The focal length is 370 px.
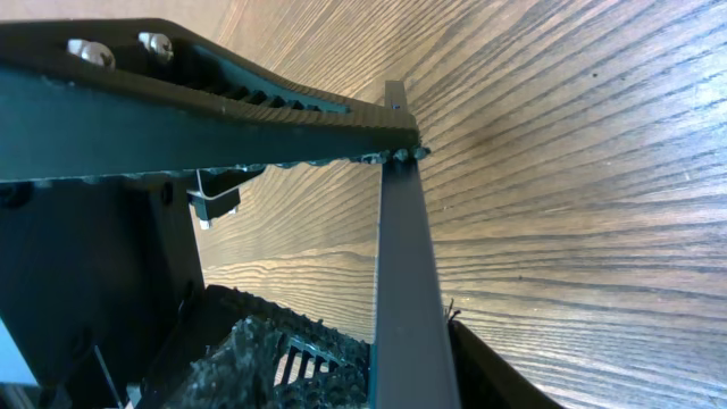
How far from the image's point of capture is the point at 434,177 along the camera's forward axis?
23.9 cm

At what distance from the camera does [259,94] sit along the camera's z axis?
8.8cm

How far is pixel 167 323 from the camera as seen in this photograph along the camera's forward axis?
131 mm

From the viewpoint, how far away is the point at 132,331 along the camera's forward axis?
111mm

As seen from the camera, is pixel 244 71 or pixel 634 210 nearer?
pixel 244 71

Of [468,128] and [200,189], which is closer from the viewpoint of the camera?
[200,189]

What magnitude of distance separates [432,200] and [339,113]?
16.8cm

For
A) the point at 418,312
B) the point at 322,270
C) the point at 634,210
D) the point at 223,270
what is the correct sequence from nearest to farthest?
the point at 418,312, the point at 634,210, the point at 322,270, the point at 223,270

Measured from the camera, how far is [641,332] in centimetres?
15.2

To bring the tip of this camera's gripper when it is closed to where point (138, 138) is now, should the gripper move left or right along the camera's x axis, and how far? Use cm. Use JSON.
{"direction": "left", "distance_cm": 3.6}

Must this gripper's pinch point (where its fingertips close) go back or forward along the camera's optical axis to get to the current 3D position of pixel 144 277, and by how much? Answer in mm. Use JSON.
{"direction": "forward", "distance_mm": 23}

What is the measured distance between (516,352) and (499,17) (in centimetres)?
18.1

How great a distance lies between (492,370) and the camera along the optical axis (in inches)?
2.58

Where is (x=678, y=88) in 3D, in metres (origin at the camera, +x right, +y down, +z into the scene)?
(0.122, -0.044, 0.140)

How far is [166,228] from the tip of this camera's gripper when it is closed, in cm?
7.4

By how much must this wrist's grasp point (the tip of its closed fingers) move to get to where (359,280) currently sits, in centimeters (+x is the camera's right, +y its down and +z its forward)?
(0.0, 2.9, 21.2)

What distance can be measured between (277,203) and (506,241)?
28.9cm

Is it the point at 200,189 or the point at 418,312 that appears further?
the point at 200,189

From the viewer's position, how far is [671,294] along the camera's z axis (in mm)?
144

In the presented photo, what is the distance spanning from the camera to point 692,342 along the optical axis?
13.9 centimetres

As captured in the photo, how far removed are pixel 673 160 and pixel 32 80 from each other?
19.1 centimetres

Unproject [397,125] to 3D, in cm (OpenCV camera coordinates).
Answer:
(0.8, -1.6, 7.9)

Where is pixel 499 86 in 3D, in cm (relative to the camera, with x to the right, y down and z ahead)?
(7.6, -6.3, 20.0)

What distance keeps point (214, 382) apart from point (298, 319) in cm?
7.5

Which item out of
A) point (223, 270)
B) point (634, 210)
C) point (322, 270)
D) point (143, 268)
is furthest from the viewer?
point (223, 270)

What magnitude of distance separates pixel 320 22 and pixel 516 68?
8.45 inches

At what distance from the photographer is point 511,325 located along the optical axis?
0.20 m
